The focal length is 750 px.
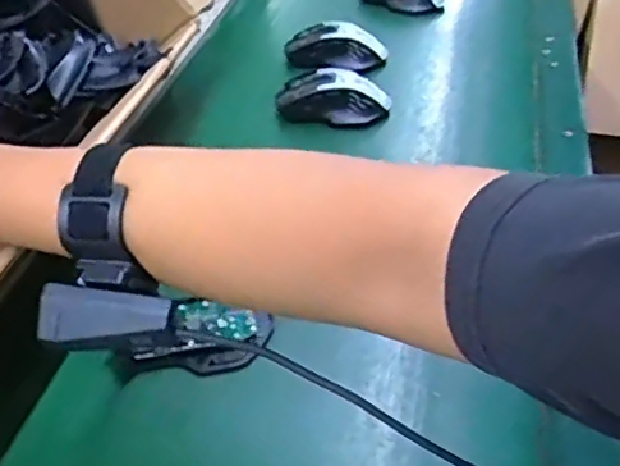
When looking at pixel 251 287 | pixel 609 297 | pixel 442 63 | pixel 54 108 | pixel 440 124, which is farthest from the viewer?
pixel 442 63

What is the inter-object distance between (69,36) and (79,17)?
0.021 metres

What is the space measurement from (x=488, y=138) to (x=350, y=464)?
40.8 centimetres

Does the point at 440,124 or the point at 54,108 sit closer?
the point at 54,108

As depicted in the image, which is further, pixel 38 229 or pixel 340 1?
pixel 340 1

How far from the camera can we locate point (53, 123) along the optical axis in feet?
1.882

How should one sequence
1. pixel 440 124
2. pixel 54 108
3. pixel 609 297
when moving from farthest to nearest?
1. pixel 440 124
2. pixel 54 108
3. pixel 609 297

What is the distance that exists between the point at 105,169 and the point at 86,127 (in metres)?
0.212

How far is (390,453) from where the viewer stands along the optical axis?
0.463m

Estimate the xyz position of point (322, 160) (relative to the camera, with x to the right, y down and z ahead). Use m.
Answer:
(0.006, -0.035, 0.361)

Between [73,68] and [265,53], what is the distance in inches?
18.17

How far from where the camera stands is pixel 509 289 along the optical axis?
294 mm

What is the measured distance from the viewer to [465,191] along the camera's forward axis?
0.325 metres

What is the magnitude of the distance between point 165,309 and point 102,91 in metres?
0.271

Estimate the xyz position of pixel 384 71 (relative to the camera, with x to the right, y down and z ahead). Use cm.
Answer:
(8.5, -18.6, 86.7)

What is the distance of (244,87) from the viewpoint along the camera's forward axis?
0.950m

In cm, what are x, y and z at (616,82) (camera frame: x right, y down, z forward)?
(40.5, -19.8, 100.4)

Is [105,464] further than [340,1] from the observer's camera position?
No

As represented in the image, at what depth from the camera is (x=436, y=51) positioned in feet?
2.954

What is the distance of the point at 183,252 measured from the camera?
0.377 meters

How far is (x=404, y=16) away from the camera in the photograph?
98.3 cm

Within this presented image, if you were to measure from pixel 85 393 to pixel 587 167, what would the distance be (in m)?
0.535

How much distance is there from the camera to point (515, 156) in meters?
0.742
